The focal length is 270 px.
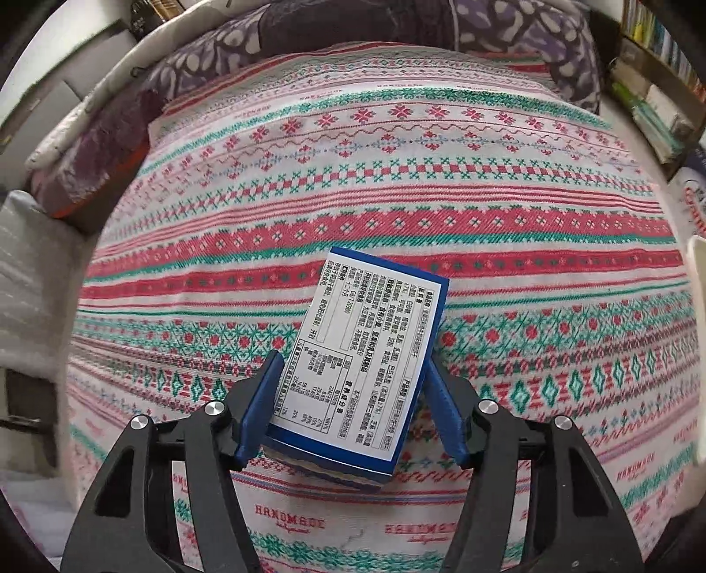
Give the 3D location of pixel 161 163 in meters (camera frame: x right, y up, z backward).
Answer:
(-0.217, 0.141, -0.227)

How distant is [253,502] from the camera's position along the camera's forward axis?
0.357 feet

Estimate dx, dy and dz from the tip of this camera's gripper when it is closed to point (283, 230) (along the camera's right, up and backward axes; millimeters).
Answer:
(-44, 72, -33)

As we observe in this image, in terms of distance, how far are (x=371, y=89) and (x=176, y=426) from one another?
0.264 metres

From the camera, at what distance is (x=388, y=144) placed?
16.8cm

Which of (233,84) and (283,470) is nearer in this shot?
(283,470)

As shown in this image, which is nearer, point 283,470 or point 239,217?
point 283,470

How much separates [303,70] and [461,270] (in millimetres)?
286

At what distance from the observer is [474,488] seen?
0.048 metres

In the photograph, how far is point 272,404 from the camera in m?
0.093

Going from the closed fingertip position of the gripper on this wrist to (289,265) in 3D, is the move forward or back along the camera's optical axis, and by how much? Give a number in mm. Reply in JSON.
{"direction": "forward", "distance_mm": 24}

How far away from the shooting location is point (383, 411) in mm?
94

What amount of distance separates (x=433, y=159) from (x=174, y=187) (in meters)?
0.226

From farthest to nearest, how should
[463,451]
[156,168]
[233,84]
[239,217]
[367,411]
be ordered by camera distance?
[233,84] > [156,168] > [239,217] > [367,411] > [463,451]

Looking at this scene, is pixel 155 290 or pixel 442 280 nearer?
pixel 442 280

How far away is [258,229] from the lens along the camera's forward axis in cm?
16.7

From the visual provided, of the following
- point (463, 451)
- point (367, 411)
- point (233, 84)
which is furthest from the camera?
point (233, 84)

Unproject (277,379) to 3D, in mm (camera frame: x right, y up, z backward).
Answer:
(-30, -36, -100)

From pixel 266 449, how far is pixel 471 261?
0.442ft

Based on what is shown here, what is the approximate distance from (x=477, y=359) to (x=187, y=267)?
0.192 metres

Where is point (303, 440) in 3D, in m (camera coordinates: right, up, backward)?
(-0.019, -0.058, -0.091)

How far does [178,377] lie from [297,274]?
105 mm

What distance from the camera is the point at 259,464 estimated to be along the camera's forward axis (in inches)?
4.61

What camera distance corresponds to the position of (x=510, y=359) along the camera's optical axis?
113mm

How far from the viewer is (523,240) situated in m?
0.131

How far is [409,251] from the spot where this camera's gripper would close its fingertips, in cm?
6.4

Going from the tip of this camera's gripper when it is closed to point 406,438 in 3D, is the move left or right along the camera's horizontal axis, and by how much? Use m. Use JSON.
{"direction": "right", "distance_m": 0.024}
